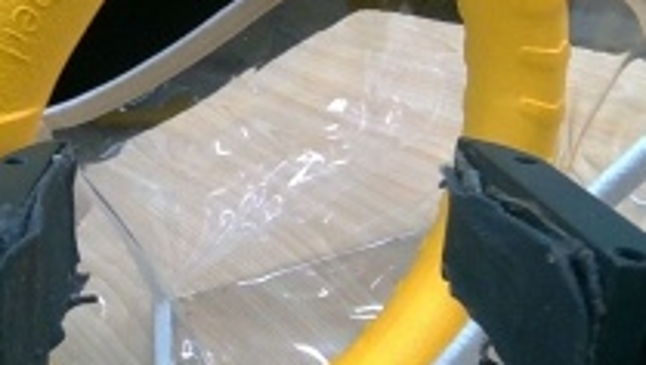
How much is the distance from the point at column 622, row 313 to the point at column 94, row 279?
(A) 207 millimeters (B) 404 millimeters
B
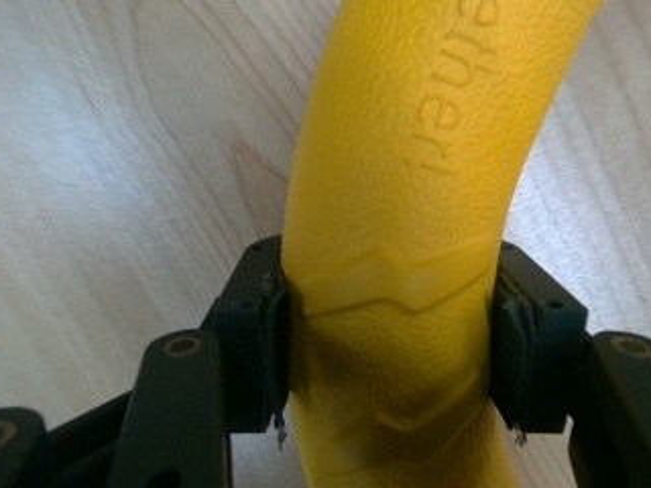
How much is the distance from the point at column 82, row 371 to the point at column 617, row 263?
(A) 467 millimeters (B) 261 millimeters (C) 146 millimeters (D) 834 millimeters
C
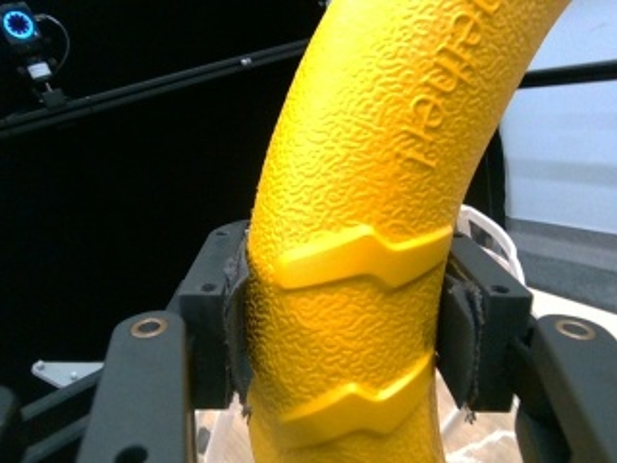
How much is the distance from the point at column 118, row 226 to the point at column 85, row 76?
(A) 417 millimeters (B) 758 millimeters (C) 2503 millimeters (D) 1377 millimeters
A
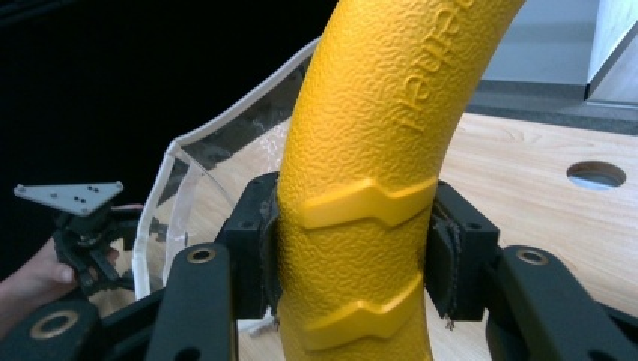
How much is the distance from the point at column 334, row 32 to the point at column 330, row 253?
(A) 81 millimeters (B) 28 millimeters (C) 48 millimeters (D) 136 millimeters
C
